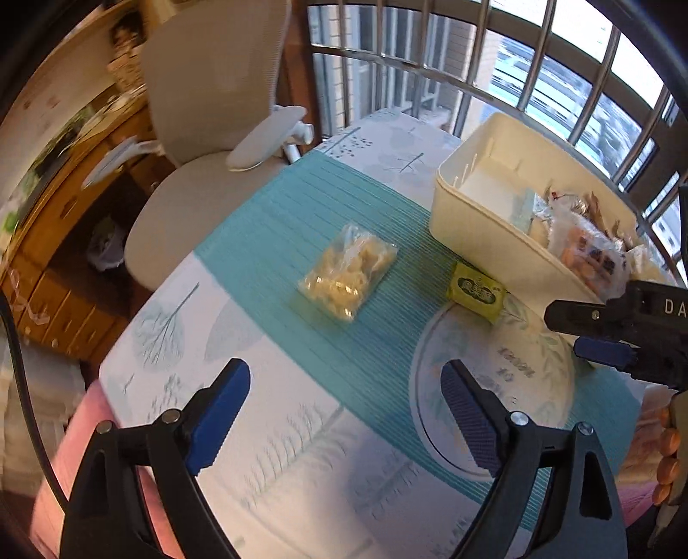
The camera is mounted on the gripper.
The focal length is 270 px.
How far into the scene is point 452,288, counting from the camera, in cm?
24.5
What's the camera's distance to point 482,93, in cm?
36.4
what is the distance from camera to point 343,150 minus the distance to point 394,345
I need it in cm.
11.8
